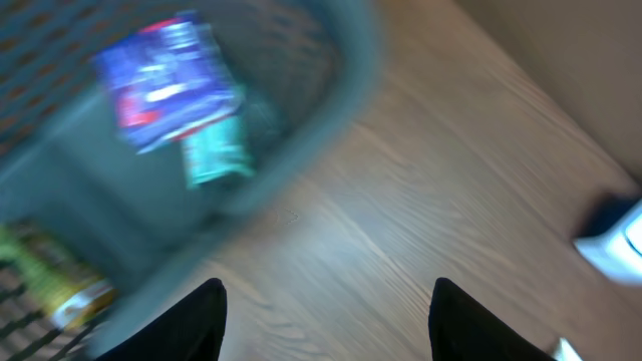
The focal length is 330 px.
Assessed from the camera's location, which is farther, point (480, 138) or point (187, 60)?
point (480, 138)

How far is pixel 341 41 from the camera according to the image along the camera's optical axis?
20.5 centimetres

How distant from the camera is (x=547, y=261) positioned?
1.663 ft

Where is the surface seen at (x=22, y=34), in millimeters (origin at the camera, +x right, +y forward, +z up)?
(-275, 297, 135)

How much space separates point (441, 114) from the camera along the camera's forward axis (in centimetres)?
50.6

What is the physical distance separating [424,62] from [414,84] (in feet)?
0.14

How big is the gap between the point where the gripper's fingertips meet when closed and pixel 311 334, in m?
0.40

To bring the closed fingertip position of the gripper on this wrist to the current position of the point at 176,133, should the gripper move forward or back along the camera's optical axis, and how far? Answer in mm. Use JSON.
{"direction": "forward", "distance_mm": 273}

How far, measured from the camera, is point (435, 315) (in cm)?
8.3

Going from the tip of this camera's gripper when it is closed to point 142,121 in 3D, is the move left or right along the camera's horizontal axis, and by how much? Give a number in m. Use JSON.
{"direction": "left", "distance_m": 0.191}

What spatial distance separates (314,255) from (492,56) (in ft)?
1.40

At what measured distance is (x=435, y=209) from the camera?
1.610 ft

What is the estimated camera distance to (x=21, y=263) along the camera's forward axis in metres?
0.34

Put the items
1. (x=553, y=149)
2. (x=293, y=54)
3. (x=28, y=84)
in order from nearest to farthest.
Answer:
(x=28, y=84), (x=293, y=54), (x=553, y=149)

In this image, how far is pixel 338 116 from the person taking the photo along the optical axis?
0.640 feet

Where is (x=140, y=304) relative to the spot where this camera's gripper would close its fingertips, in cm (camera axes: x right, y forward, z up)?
(-14.5, 16.5, -6.5)

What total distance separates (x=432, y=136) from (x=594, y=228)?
0.967 ft

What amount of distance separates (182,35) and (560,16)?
1.649ft

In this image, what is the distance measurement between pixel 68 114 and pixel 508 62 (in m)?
0.64

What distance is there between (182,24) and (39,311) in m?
0.35

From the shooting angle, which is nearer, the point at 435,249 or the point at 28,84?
the point at 28,84

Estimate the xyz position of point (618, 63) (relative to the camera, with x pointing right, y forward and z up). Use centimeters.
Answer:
(40.3, 44.0, 16.1)

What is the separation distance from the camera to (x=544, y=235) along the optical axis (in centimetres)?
51.0

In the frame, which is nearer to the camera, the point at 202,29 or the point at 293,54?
the point at 202,29

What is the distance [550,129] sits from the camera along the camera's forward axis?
1.733ft

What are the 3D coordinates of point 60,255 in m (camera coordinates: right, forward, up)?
(-0.300, 0.370, -0.084)

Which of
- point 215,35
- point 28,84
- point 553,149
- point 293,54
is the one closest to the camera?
point 28,84
